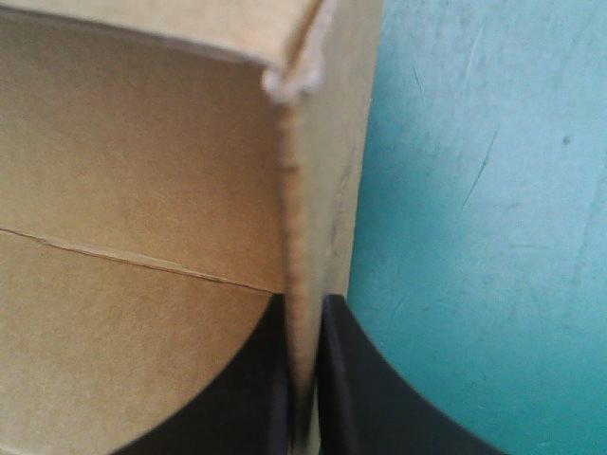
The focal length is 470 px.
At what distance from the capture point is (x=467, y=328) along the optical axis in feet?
0.79

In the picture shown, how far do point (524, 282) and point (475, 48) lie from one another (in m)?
0.12

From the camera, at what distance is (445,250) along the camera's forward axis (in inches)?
9.39

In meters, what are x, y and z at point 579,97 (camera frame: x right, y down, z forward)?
(0.127, -0.050, 0.218)

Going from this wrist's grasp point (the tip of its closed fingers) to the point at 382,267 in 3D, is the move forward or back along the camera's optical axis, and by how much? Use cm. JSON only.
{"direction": "forward", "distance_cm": 12.4}

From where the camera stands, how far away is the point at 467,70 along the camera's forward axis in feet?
0.74

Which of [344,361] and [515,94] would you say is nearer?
[344,361]

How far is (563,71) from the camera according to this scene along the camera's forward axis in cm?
21.8

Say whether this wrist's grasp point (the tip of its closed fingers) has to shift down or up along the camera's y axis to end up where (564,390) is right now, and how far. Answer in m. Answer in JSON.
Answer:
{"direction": "down", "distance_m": 0.060}

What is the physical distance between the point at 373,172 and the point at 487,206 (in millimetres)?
58

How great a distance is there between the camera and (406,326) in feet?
0.81

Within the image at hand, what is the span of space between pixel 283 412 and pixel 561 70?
8.39 inches

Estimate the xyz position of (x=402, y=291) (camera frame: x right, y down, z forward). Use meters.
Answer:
(0.052, 0.045, 0.245)

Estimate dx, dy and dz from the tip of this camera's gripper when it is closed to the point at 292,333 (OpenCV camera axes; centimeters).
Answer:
(-0.3, -0.7, -2.8)

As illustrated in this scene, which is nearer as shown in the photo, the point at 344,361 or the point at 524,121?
the point at 344,361

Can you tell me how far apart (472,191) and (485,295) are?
0.174 ft

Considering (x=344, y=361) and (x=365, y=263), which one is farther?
(x=365, y=263)

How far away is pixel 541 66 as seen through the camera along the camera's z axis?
0.22 metres

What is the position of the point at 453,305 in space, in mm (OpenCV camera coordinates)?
(78, 51, 241)

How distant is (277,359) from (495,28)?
0.20 m

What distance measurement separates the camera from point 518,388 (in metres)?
0.24

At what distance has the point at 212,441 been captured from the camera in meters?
0.06

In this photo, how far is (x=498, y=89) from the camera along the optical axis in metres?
0.22

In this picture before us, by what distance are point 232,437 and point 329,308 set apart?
49mm

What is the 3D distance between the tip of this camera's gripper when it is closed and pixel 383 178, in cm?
13.3
